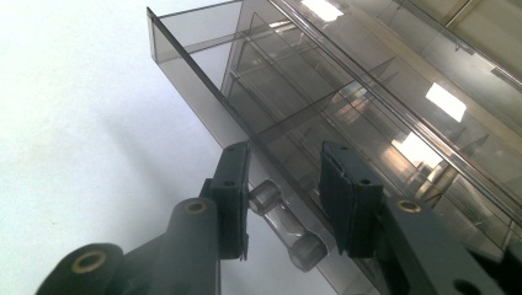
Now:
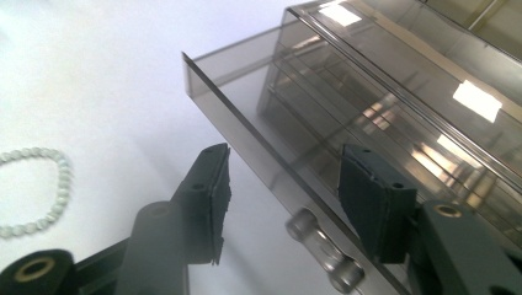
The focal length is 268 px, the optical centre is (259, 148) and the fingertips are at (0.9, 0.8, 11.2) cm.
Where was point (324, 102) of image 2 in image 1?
[293, 89]
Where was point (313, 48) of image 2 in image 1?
[278, 29]
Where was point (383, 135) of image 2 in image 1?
[351, 126]
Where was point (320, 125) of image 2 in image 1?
[287, 114]
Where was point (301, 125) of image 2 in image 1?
[267, 112]
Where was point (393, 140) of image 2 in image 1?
[362, 133]
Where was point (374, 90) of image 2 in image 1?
[346, 82]
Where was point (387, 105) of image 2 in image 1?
[358, 97]
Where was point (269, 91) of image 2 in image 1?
[231, 74]
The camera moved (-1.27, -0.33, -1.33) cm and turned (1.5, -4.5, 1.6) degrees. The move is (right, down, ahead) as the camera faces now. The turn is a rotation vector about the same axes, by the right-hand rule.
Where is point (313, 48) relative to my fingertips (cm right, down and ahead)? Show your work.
Match in image 1: (278, 29)
Lens distortion: small
Corrected for the turn = (278, 29) rotated by (-1.5, 4.5, -1.6) degrees = (296, 36)
Disparity in x = 296 - 313 = -17 px
Pixels from centre = 296 - 259 = 37 px
Depth = (focal length * move right - pixels from centre * move ahead) / disparity = (268 * (-1.27) - 37 * (-1.33)) / (-17) = (-340.36 - (-49.21)) / (-17) = -291.15 / (-17) = 17.1 cm
Right of the camera = (x - centre x) * depth / focal length = (313 - 259) * 17.1 / 268 = 3.4 cm
Down from the camera = (y - centre y) * depth / focal length = (48 - 148) * 17.1 / 268 = -6.4 cm
From the fingertips = (right, down, depth) - fingertips = (3.4, -6.4, 17.1) - (0.9, 0.8, 11.2) = (2.5, -7.2, 5.9) cm
Would closing now pinch that exact spot? no
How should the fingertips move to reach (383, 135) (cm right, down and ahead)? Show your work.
Match in image 1: (351, 126)
Lens distortion: small
Corrected for the turn = (351, 126) rotated by (-1.5, 4.5, -1.6) degrees = (374, 130)
Disparity in x = 374 - 383 = -9 px, too small to triangulate
Depth by eye ~ 15.7 cm
Right of the camera = (x - centre x) * depth / focal length = (383 - 259) * 15.7 / 268 = 7.3 cm
Down from the camera = (y - centre y) * depth / focal length = (135 - 148) * 15.7 / 268 = -0.8 cm
From the fingertips = (right, down, depth) - fingertips = (7.3, -0.8, 15.7) - (0.9, 0.8, 11.2) = (6.4, -1.6, 4.5) cm
Would closing now pinch that exact spot? no
